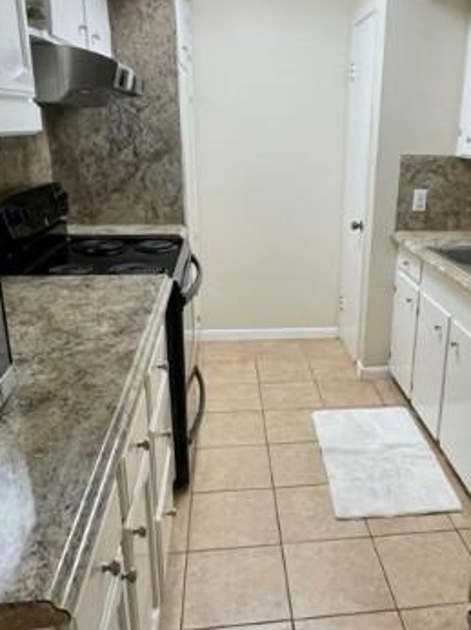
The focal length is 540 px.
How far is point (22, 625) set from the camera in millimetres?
722

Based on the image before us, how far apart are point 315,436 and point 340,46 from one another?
2.47 m

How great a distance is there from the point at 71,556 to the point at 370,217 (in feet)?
8.79

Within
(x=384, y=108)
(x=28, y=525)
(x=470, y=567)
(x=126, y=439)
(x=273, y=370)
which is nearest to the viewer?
(x=28, y=525)

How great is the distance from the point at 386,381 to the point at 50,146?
2317 millimetres

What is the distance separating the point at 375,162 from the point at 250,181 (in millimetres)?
1025

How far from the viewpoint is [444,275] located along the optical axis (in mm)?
2341

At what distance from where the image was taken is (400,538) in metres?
2.10

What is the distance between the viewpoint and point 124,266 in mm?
2297

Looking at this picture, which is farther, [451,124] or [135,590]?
[451,124]

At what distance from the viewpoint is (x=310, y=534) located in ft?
7.06

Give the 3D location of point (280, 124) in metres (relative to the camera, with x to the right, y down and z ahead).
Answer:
(0.33, -1.27, 3.61)

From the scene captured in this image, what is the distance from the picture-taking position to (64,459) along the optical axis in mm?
976

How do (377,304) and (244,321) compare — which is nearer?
(377,304)

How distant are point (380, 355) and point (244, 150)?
64.6 inches

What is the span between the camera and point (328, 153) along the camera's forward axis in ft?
12.1

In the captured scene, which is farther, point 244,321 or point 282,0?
point 244,321

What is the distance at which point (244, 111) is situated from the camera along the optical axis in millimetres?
3582

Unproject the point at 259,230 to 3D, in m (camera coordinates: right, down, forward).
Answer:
(0.20, -0.60, 3.84)

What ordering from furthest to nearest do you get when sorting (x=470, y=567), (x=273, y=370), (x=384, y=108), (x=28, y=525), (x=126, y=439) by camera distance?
(x=273, y=370) → (x=384, y=108) → (x=470, y=567) → (x=126, y=439) → (x=28, y=525)

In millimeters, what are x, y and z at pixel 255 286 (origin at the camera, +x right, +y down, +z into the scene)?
(179, -209, 3960)

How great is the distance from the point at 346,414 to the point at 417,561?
1.07 meters

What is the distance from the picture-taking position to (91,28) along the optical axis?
8.01 feet
